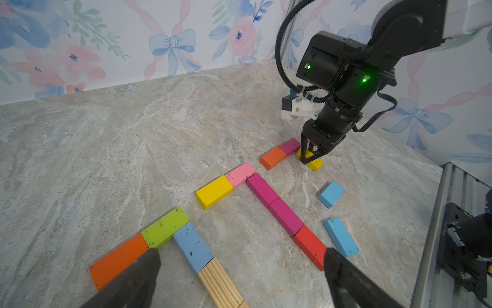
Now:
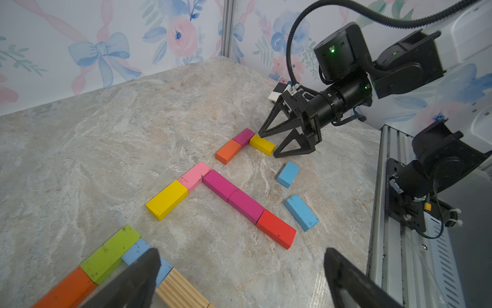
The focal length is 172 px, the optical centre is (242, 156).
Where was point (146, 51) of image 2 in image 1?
[208, 48]
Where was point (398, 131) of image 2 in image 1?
[466, 173]
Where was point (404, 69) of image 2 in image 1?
moved
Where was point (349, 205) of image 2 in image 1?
[394, 243]
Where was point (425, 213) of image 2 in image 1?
[488, 277]
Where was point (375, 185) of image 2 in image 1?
[428, 228]
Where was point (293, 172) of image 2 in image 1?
[336, 193]
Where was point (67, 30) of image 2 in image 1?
[151, 24]
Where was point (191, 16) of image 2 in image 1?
[255, 18]
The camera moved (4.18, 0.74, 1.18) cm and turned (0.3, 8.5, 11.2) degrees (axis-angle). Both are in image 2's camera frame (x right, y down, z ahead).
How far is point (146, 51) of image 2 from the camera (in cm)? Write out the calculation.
Match in image 1: (208, 48)
Lens distortion: small, but non-square pixels can throw off triangulation
Depth by eye: about 53.9 cm
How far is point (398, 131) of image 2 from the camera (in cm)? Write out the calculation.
Match in image 1: (466, 173)
Lens distortion: small
Corrected for the turn = (466, 173) rotated by (-0.3, -8.5, -11.2) degrees = (407, 136)
Disparity in x = 407 - 398 = 9 px, too small to triangulate
Depth by eye: about 59.3 cm
